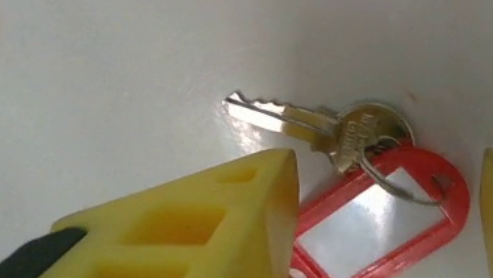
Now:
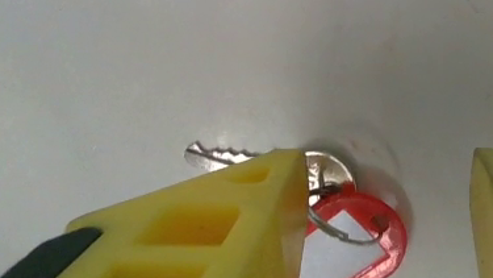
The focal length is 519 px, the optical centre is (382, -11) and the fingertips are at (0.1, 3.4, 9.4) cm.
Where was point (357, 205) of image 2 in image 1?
[416, 161]
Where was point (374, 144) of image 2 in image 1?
[436, 96]
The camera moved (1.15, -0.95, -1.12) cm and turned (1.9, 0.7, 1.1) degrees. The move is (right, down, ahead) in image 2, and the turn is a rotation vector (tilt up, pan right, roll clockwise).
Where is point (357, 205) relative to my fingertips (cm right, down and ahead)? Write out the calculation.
In image 1: (416, 161)
Lens distortion: small
With the camera's turn undone = (416, 161) rotated by (-1.9, -0.7, -1.1) degrees = (413, 180)
Shift in x = 413 - 357 = 56 px
Pixels from centre = 413 - 382 = 31 px
Depth = (focal length · move right - pixels from centre · move ahead) / shift = (519 · 1.15 - 31 · (-1.12)) / 56 = (596.85 - (-34.72)) / 56 = 631.57 / 56 = 11.3 cm
Right of the camera = (x - centre x) · depth / focal length = (357 - 382) · 11.3 / 519 = -0.5 cm
Down from the camera = (y - centre y) · depth / focal length = (205 - (-11)) · 11.3 / 519 = 4.7 cm
Offset = (right, down, depth) - fingertips = (-0.5, 4.7, 11.3) - (0.1, 3.4, 9.4) = (-0.6, 1.3, 1.9) cm
Is that point where the fingertips would close? no
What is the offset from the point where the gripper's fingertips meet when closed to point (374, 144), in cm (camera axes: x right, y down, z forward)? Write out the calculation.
In image 1: (436, 96)
Lens distortion: small
With the camera's turn undone = (436, 96) rotated by (-1.9, -0.7, -1.1) degrees = (432, 113)
Shift in x = 432 - 374 = 58 px
Pixels from centre = 432 - 382 = 50 px
Depth = (focal length · move right - pixels from centre · move ahead) / shift = (519 · 1.15 - 50 · (-1.12)) / 58 = (596.85 - (-56)) / 58 = 652.85 / 58 = 11.3 cm
Right of the camera = (x - centre x) · depth / focal length = (374 - 382) · 11.3 / 519 = -0.2 cm
Down from the camera = (y - centre y) · depth / focal length = (144 - (-11)) · 11.3 / 519 = 3.4 cm
Offset = (right, down, depth) - fingertips = (-0.2, 3.4, 11.3) - (0.1, 3.4, 9.4) = (-0.3, 0.0, 1.9) cm
Is that point where the fingertips would close? no
